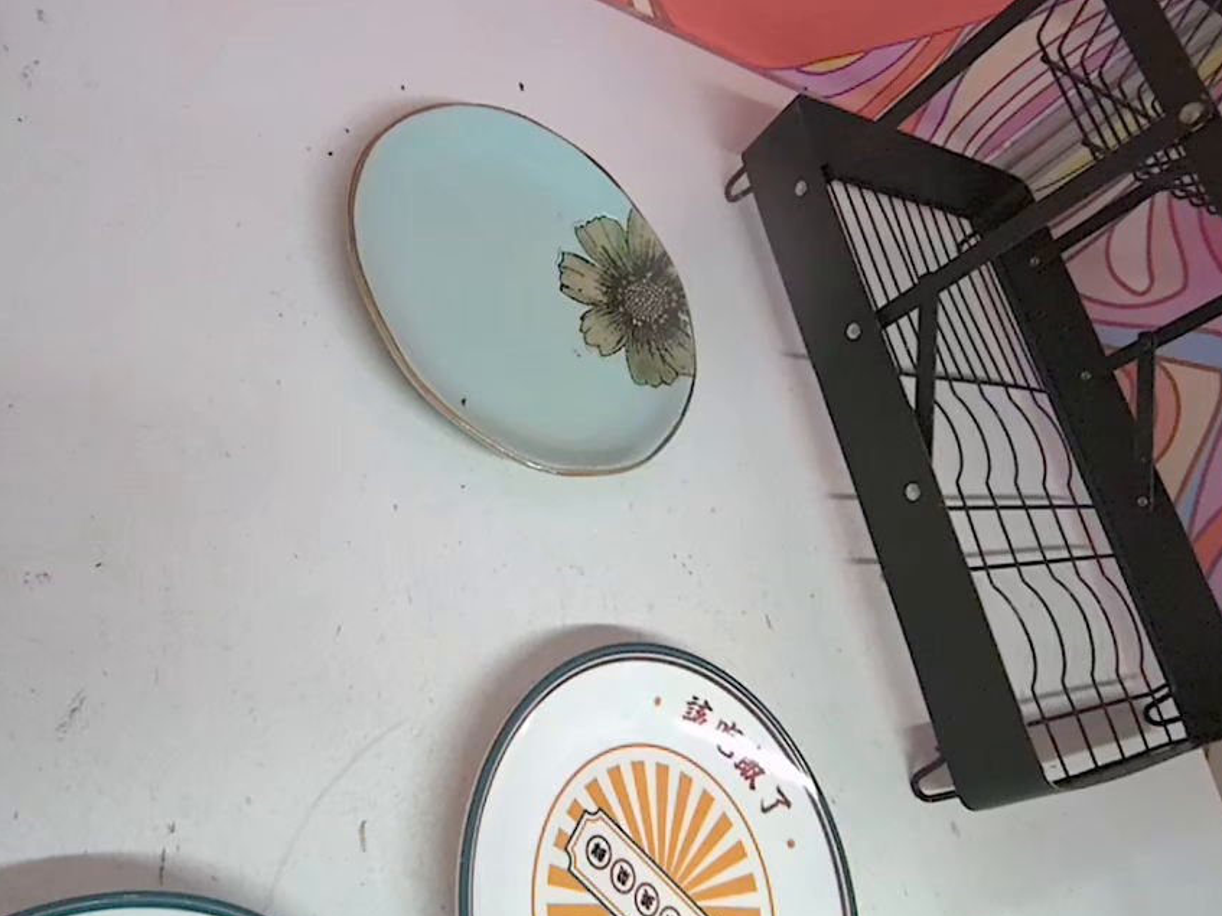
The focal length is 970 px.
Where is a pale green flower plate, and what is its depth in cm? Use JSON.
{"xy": [517, 274], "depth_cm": 49.7}
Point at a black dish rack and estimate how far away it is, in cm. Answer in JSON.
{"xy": [1075, 654], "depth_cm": 62.1}
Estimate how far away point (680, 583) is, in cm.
48.3
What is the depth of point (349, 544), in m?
0.389
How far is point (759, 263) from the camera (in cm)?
63.1
